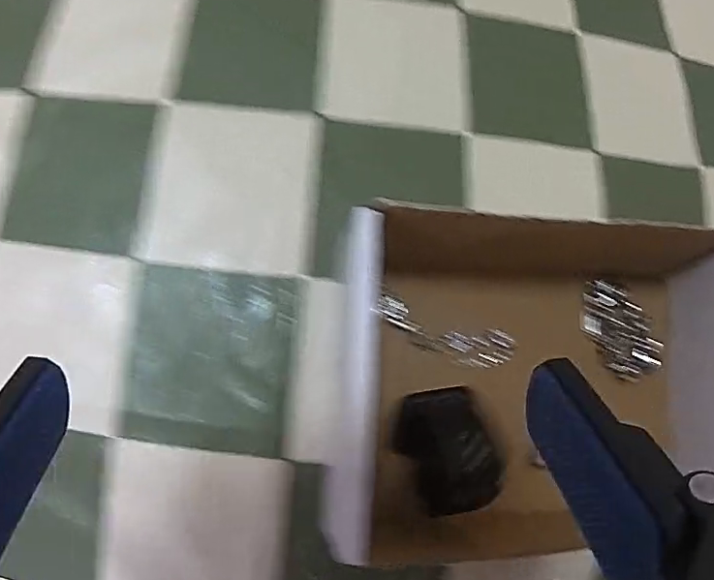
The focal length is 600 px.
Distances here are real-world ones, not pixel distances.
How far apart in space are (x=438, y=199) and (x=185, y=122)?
0.415 feet

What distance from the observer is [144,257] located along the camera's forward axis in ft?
0.83

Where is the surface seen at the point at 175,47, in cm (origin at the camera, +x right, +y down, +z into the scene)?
(-9.2, -12.2, 27.4)

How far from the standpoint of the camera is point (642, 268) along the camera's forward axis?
0.27 metres

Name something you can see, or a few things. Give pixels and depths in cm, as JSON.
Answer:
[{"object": "box", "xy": [357, 380], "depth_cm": 18.7}]

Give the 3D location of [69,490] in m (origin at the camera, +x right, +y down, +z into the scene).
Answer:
(-0.121, 0.092, 0.227)

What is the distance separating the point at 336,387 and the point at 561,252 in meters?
0.11

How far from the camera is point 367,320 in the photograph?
7.46 inches

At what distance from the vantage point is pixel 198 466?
239 mm

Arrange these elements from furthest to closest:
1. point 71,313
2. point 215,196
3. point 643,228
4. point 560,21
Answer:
point 560,21, point 215,196, point 71,313, point 643,228

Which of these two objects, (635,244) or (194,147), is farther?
(194,147)

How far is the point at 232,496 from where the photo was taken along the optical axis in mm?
238

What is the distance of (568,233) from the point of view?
0.22m

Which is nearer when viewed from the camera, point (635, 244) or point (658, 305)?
point (635, 244)

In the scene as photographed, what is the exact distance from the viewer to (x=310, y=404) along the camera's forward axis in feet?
0.82

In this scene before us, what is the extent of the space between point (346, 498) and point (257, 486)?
0.06 meters

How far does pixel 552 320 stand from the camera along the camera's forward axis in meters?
0.27

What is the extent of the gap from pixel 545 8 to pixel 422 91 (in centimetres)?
10.7
